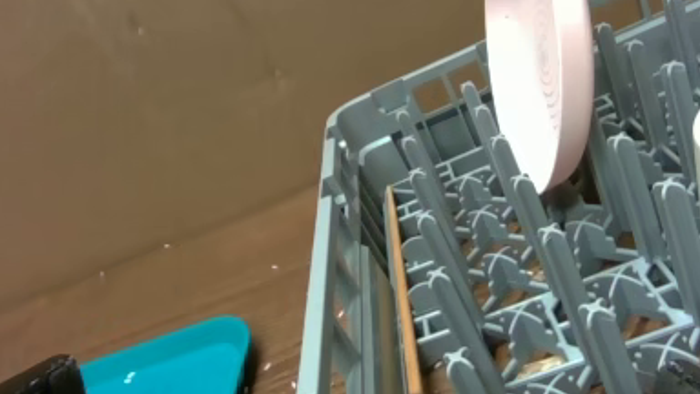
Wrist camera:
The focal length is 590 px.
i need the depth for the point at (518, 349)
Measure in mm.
about 303 mm
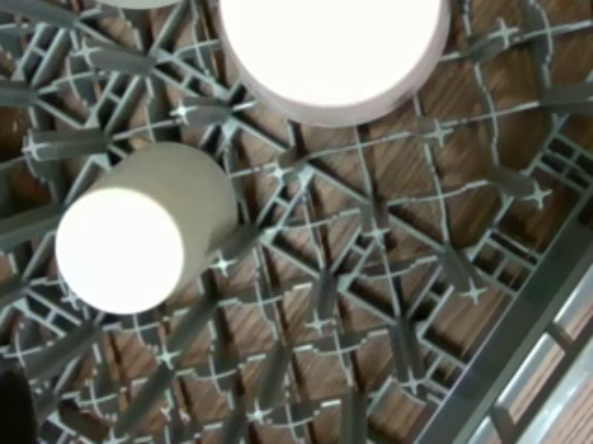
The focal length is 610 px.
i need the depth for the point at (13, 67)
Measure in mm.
about 363 mm
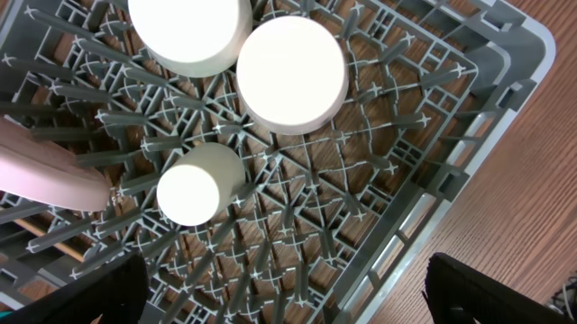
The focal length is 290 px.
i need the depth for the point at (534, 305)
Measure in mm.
about 61 mm
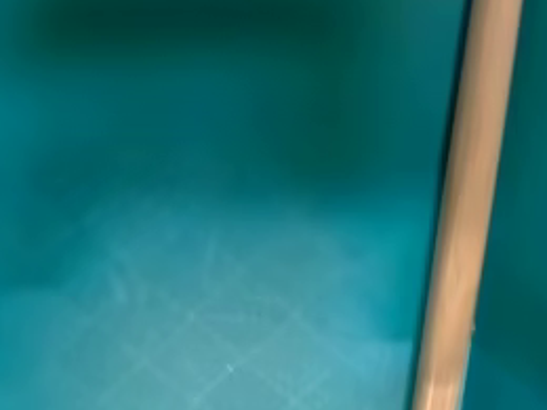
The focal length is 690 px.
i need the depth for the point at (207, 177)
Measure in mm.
about 111 mm
